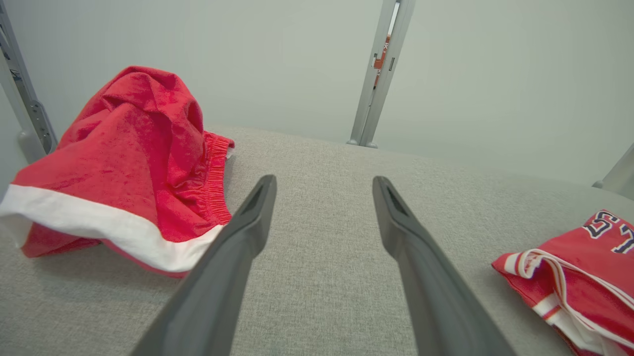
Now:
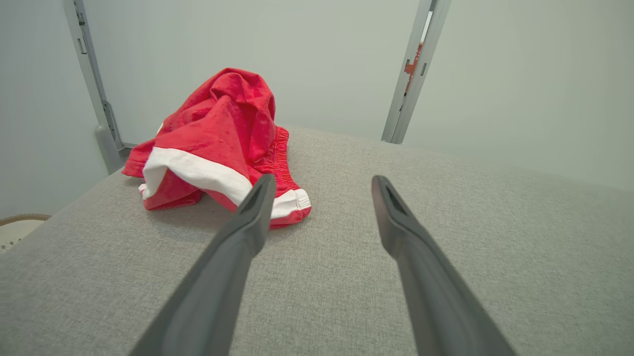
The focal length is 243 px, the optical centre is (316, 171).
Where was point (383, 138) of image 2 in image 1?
[352, 138]
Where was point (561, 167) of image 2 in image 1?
[527, 162]
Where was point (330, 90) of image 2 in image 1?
[293, 87]
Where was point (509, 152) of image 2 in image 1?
[477, 149]
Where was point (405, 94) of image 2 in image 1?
[373, 90]
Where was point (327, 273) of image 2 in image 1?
[263, 335]
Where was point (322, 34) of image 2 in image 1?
[282, 25]
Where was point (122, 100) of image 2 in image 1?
[57, 100]
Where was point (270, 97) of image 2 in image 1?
[190, 103]
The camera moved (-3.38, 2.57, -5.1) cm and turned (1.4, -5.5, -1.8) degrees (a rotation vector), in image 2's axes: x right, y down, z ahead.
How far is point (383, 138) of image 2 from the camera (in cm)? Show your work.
Same point in image 1: (352, 138)
Lens distortion: small
With the camera's turn undone = (352, 138) rotated by (-1.4, 5.5, 1.8) degrees = (377, 145)
Parallax in y = 145 - 138 = 7 px, too small to triangulate
Depth by eye ~ 81.6 cm
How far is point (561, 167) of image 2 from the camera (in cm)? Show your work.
Same point in image 1: (527, 162)
Lens distortion: too large to triangulate
Depth by eye ~ 80.2 cm
